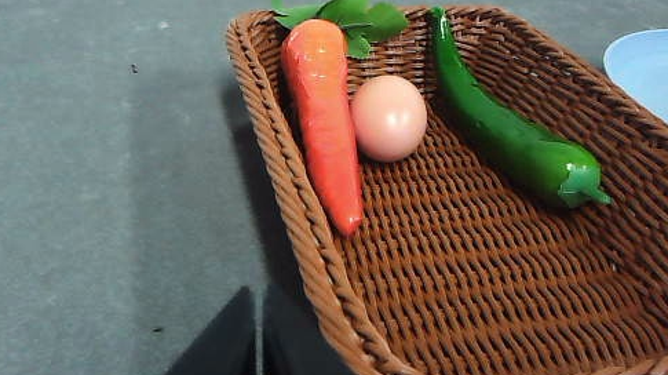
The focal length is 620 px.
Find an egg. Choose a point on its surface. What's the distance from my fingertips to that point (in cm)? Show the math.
Where the fingertips would meet: pixel (264, 302), depth ≈ 12.3 cm
Egg: pixel (387, 116), depth ≈ 33.6 cm
Forward = object depth - fingertip depth = 33.6 - 12.3 = 21.3 cm
Right of the fingertips ≈ 6.8 cm
Down from the fingertips ≈ -4.9 cm
Distance = √(forward² + right² + down²) = √(21.3² + 6.8² + (-4.9)²) = 22.9 cm
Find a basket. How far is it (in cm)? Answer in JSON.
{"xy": [470, 303], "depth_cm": 27.1}
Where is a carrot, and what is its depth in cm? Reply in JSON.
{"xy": [325, 116], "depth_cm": 33.1}
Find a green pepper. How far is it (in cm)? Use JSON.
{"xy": [511, 131], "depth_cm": 33.9}
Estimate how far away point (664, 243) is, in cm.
27.8
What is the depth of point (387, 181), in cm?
34.1
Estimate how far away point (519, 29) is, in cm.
40.2
